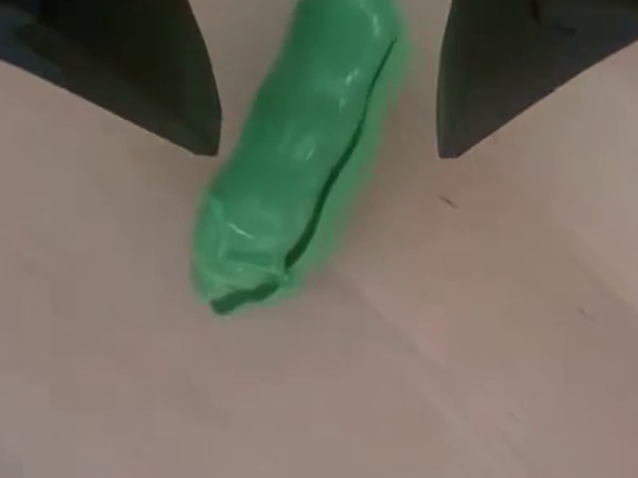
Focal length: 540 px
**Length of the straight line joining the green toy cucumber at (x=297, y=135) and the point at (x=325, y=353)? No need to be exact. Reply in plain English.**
I'd say 6 cm.

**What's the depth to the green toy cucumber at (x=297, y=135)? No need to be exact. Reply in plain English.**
12 cm.

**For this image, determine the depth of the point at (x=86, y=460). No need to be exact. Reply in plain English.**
Looks like 15 cm.

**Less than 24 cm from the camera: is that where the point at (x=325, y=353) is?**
yes

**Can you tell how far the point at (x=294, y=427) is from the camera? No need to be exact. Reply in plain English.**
Roughly 15 cm.

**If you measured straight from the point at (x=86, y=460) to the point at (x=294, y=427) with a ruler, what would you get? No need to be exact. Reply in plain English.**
It comes to 6 cm.

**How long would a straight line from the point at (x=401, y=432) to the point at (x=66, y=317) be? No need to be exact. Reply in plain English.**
I get 10 cm.

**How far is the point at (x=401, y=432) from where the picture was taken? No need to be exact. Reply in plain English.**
15 cm, roughly.

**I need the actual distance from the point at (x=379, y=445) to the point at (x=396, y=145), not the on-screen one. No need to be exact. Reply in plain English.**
Roughly 8 cm in a straight line.

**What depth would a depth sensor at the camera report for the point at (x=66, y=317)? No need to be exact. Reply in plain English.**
The point at (x=66, y=317) sits about 15 cm away.

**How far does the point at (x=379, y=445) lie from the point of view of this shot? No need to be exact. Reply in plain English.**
I'd say 15 cm.

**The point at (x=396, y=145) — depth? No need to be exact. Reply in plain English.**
It's 15 cm away.

